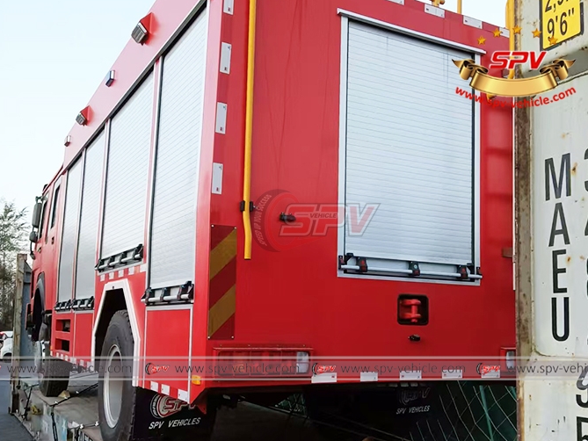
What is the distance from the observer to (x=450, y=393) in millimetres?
5717

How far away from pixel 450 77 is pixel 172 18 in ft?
6.08

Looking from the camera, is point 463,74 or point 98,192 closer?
point 463,74

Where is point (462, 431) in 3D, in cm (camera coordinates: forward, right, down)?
(550, 139, 175)

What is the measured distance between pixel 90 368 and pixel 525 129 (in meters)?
4.70

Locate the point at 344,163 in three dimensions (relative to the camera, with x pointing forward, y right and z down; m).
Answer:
(3.87, 0.30, -0.33)

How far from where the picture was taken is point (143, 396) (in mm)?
4284

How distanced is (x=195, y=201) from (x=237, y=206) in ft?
0.95

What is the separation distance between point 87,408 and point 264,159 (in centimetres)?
497

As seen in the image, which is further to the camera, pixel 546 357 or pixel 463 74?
pixel 463 74

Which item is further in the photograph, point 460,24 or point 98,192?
point 98,192

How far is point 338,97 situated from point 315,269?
1.03 meters

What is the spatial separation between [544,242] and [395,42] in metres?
2.41

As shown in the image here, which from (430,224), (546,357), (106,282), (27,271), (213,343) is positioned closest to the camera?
(546,357)

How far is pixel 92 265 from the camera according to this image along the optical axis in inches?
243

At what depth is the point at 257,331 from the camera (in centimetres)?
347

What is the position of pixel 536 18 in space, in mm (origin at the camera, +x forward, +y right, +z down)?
(2106, 769, -640)

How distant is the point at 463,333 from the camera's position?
407cm

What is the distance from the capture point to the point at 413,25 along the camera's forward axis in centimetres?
417

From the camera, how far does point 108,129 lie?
609 cm

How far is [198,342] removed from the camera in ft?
11.2

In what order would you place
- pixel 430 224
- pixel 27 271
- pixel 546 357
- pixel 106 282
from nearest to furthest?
pixel 546 357 < pixel 430 224 < pixel 106 282 < pixel 27 271

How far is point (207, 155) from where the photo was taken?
3518 millimetres
